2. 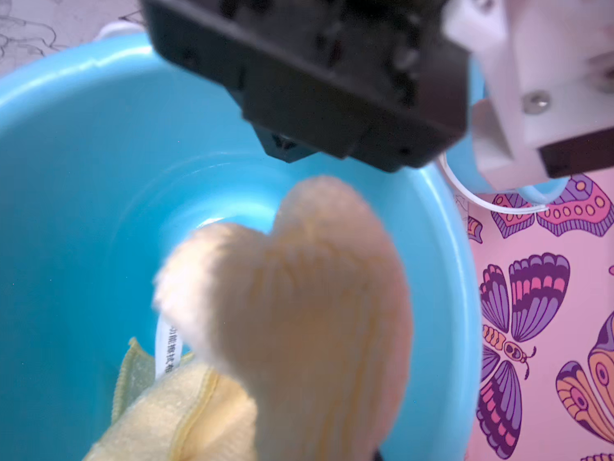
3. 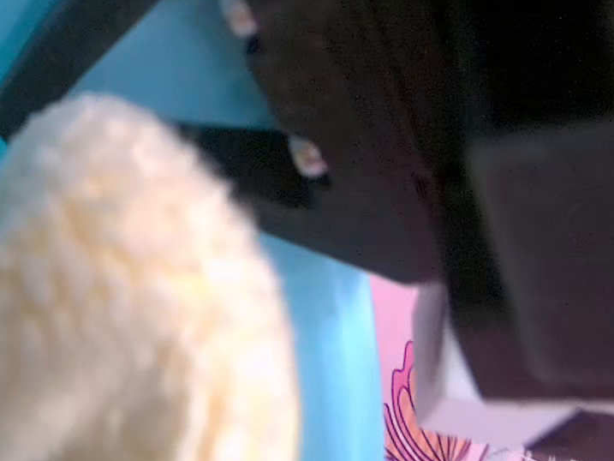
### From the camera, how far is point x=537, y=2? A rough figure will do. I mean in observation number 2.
Approximately 0.06 metres.

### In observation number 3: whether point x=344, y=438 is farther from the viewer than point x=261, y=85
Yes.

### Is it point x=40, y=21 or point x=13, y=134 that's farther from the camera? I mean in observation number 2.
Point x=40, y=21 is further.

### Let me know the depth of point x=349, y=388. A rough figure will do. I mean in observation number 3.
That's 0.12 metres.

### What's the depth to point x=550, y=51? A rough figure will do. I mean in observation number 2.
Roughly 0.07 metres.

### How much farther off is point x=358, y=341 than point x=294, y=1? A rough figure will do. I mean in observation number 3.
Point x=358, y=341 sits 0.05 metres further back.

